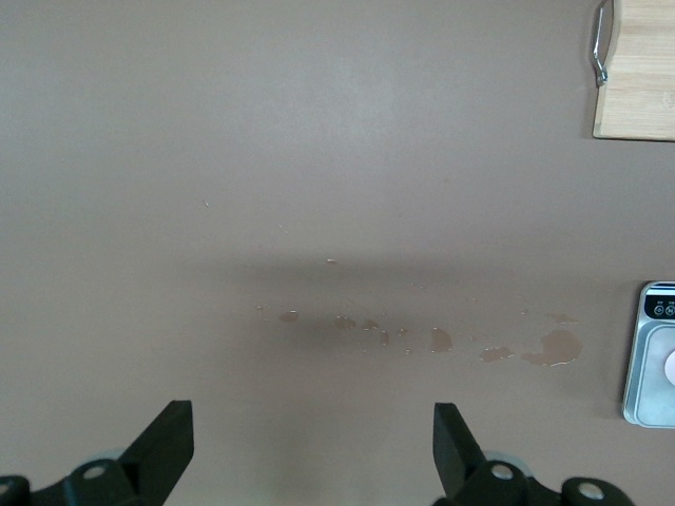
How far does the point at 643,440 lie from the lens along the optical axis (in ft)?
1.92

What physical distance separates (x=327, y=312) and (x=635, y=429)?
0.47 meters

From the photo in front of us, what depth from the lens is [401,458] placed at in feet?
1.96

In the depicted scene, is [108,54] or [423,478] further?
[423,478]

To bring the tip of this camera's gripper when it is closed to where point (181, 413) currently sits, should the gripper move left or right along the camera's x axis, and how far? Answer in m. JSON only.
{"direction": "left", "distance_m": 0.045}

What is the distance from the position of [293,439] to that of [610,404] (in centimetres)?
45.5

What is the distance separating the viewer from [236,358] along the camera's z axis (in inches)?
22.52

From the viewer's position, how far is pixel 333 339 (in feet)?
1.85

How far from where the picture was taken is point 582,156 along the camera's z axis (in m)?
0.51

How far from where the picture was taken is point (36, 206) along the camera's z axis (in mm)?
535

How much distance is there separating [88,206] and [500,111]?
1.780 ft

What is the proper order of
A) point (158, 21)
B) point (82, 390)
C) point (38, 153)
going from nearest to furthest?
point (158, 21) → point (38, 153) → point (82, 390)

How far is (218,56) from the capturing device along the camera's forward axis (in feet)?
1.62

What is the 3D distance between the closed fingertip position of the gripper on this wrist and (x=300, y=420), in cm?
46.1

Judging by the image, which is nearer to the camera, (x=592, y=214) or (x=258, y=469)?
(x=592, y=214)

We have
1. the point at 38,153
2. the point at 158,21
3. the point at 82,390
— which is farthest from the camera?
the point at 82,390

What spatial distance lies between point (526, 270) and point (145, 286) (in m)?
0.51

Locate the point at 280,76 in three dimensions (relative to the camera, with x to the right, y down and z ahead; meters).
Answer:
(-0.074, -0.222, 0.498)

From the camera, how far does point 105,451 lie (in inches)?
23.77

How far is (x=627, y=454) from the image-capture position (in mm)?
589

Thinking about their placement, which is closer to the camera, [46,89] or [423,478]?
[46,89]

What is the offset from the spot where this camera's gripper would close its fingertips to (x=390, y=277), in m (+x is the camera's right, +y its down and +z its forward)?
(0.077, -0.035, 0.381)

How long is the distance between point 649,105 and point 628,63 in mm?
57

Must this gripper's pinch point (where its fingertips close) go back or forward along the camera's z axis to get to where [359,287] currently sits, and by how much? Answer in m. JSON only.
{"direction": "forward", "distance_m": 0.385}

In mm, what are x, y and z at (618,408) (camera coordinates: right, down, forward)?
(395, 215, 576)

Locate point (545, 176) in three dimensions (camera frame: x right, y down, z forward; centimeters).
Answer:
(26.0, -10.3, 51.6)

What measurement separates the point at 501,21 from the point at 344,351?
45.9 centimetres
